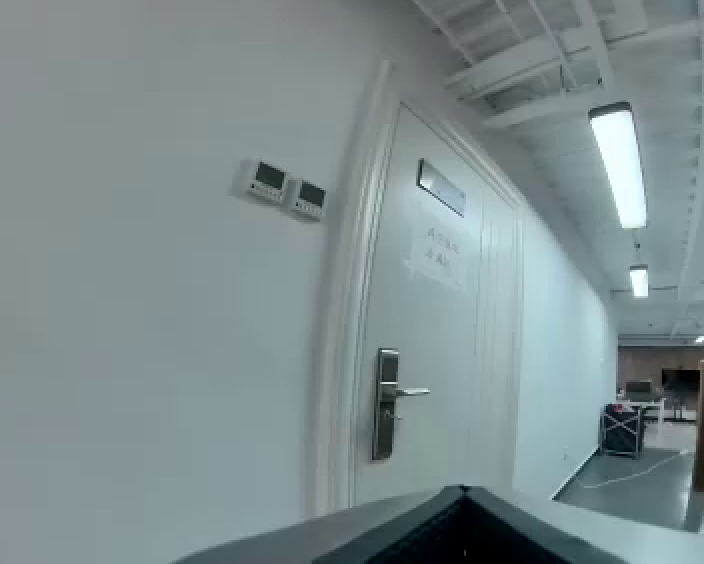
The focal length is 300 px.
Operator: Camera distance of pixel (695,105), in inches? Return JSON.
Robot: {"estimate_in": 33}
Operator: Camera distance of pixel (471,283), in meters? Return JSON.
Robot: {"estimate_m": 1.16}
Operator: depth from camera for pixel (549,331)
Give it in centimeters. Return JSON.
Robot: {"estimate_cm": 164}
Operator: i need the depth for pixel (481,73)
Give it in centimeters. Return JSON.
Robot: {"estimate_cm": 110}
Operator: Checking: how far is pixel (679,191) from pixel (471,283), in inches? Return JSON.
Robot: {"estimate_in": 78}
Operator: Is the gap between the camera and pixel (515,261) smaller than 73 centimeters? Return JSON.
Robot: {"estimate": false}
